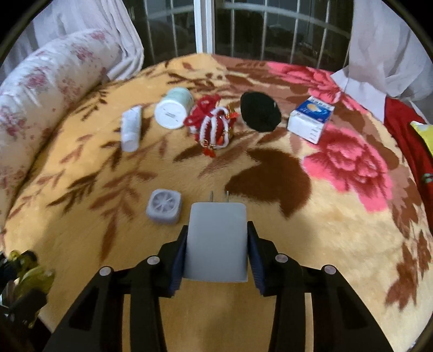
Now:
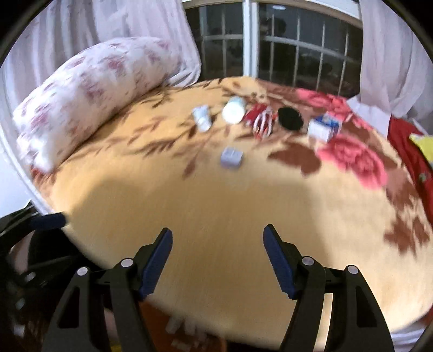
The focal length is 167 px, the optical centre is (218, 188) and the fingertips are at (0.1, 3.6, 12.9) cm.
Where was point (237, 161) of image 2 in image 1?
[172, 213]
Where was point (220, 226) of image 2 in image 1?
out of view
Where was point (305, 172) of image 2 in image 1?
[286, 208]
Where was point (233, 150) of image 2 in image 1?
[165, 193]
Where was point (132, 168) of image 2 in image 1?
[52, 234]
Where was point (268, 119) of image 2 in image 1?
[223, 119]
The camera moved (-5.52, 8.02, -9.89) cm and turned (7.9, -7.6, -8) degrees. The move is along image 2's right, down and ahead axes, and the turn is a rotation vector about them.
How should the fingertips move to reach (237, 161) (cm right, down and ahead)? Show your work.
In image 1: (172, 213)
Lens distortion: small
Corrected for the turn = (172, 213) rotated by (-7.9, 7.6, 8) degrees = (190, 231)
Shift in y = 231 − 161 = 70 px
Pixels from centre = 231 − 188 = 43 px
Depth = (focal length × move down − pixels from centre × move ahead) / shift = (167 × 8.02 − 43 × (-9.89)) / 70 = (1339.34 − (-425.27)) / 70 = 1764.61 / 70 = 25.2 cm
Right of the camera = (x − centre x) × depth / focal length = (237 − 218) × 25.2 / 167 = 2.9 cm
Down from the camera = (y − centre y) × depth / focal length = (161 − 188) × 25.2 / 167 = -4.1 cm
From the fingertips = (right, down, depth) − fingertips = (2.9, -4.1, 25.2) − (0.1, 3.6, 12.9) = (2.8, -7.7, 12.3) cm
Between the fingers? no
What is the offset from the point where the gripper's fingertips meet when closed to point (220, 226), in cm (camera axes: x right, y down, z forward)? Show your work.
In image 1: out of view, so can't triangulate
Depth by eye ≈ 15.9 cm
Right of the camera = (x − centre x) × depth / focal length = (220 − 218) × 15.9 / 167 = 0.2 cm
Down from the camera = (y − centre y) × depth / focal length = (226 − 188) × 15.9 / 167 = 3.6 cm
From the fingertips = (right, down, depth) − fingertips = (0.2, 3.6, 15.9) − (0.1, 3.6, 12.9) = (0.1, 0.0, 3.0) cm
Between the fingers? no
